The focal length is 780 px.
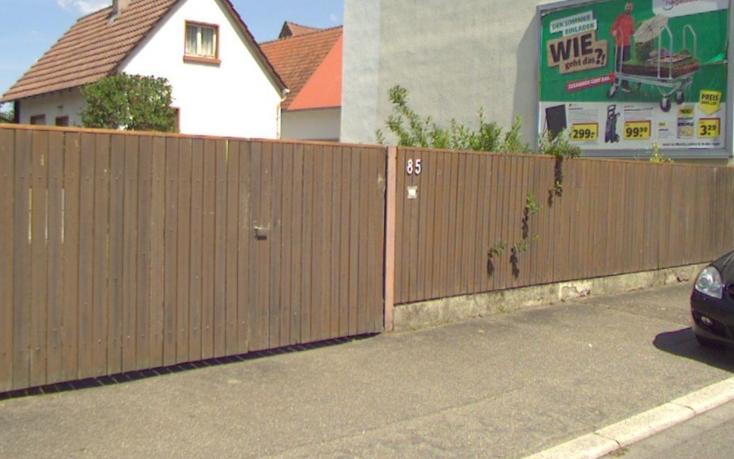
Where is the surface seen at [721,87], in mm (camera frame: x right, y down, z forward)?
(5569, -2170, 12693)

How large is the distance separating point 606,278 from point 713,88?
4.87 m

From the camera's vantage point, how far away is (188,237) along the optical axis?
5.55m

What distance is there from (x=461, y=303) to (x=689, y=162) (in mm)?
7190

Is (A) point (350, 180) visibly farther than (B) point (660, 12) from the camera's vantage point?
No

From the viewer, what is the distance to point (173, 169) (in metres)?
5.39

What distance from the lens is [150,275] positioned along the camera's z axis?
17.5ft

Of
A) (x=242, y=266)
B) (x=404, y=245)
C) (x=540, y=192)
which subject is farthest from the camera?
(x=540, y=192)

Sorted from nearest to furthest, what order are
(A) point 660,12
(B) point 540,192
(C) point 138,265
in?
(C) point 138,265
(B) point 540,192
(A) point 660,12

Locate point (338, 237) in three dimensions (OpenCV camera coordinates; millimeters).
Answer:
(-251, 64, 6561)

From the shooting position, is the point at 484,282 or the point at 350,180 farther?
the point at 484,282

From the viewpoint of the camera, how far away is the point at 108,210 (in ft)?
16.6

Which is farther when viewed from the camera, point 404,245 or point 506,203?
point 506,203

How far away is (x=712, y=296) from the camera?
21.8 ft

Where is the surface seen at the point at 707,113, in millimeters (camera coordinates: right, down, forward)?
(5398, -1803, 12849)

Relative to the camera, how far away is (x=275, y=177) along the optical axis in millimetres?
6060

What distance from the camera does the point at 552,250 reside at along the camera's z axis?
8856 millimetres

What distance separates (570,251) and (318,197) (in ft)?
12.7

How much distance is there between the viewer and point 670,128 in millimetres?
13339

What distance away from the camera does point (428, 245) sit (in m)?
7.38

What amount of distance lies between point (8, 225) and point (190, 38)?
16.7 metres

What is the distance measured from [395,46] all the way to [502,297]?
11.3m

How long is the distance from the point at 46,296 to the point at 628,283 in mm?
7471
